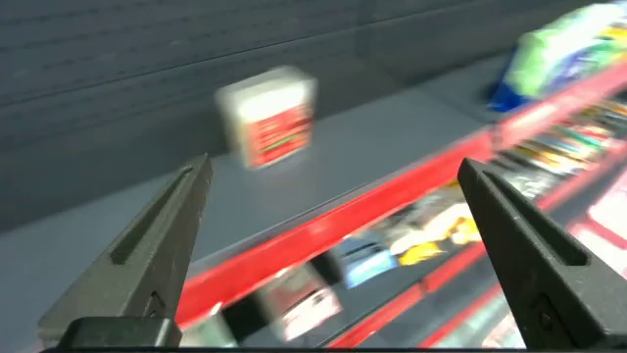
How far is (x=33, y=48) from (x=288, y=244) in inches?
15.02

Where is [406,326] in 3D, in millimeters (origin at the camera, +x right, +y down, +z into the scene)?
(305, 466, 1046)

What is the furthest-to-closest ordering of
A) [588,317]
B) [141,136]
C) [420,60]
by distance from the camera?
[420,60]
[141,136]
[588,317]

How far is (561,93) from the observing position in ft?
1.568

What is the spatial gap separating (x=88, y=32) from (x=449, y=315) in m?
1.181

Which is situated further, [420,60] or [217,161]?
[420,60]

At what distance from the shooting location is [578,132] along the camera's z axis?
1095 millimetres

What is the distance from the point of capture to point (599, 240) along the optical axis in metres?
1.429

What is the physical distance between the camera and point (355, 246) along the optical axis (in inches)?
29.47

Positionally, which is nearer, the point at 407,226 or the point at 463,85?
the point at 463,85

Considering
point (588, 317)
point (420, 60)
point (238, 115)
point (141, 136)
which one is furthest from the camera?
point (420, 60)

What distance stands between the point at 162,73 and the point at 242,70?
0.407ft

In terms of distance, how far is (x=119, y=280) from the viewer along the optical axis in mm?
76

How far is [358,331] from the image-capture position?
673mm

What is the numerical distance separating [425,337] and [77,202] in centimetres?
103.3

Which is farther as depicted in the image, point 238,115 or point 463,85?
point 463,85

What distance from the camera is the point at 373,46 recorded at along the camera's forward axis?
0.645 metres

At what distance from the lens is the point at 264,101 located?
352 mm

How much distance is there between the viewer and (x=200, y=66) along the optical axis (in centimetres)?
49.2

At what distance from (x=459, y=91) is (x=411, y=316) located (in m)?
0.817

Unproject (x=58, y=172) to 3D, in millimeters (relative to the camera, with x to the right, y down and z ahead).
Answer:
(-316, -13, 400)

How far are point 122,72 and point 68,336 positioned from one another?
1.545ft

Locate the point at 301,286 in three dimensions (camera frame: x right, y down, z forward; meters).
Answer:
(-0.023, 0.219, 0.677)
